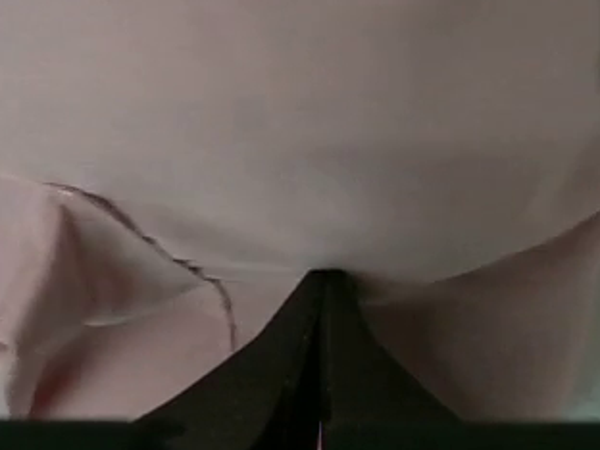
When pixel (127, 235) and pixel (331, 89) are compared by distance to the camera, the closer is pixel (331, 89).
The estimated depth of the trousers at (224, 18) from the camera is 14.7 cm.
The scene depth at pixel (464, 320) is 15.1 cm.
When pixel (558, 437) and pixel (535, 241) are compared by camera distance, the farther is pixel (535, 241).
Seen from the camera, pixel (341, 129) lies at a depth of 14.2 cm.
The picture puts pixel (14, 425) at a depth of 3.5 cm.
